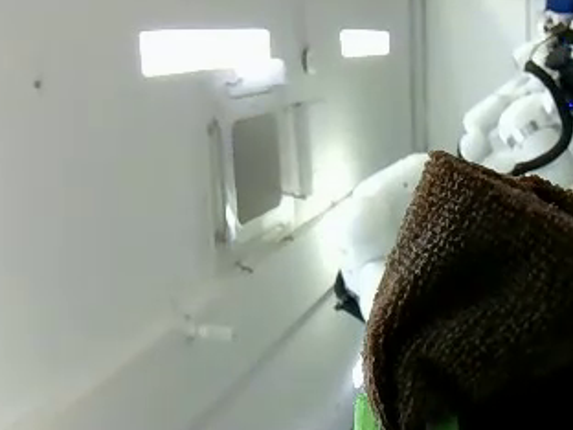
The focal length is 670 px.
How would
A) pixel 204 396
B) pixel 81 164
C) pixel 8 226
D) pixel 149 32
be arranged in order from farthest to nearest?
pixel 204 396 → pixel 149 32 → pixel 81 164 → pixel 8 226

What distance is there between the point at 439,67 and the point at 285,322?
9.814 feet

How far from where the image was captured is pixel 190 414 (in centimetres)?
290.8

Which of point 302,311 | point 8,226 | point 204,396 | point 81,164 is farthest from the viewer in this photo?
point 302,311

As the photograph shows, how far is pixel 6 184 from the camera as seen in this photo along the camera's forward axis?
6.782ft

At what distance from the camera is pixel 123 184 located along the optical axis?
8.470 ft

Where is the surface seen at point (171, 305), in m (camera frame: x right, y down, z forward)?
(-0.497, 0.385, 2.832)

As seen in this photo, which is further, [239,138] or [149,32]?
[239,138]

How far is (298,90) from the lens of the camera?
3.810 metres

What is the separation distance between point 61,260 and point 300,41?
2.099 m

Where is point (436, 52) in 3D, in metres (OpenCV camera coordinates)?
(1.279, -1.425, 5.621)

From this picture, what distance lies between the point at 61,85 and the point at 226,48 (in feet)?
3.575

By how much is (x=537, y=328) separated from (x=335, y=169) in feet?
13.644

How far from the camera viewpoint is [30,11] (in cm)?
210.9

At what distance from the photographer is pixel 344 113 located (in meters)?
4.393

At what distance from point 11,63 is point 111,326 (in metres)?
1.045

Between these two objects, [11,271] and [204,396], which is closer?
[11,271]

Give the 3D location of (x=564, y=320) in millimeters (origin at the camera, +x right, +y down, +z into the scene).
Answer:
(50, 19, 113)

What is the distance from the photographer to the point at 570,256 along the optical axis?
11.2 cm

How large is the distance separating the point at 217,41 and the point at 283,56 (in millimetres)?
617

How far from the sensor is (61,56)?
2.255 metres

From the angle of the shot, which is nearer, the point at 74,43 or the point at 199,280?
the point at 74,43

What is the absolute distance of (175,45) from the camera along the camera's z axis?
2.823 meters
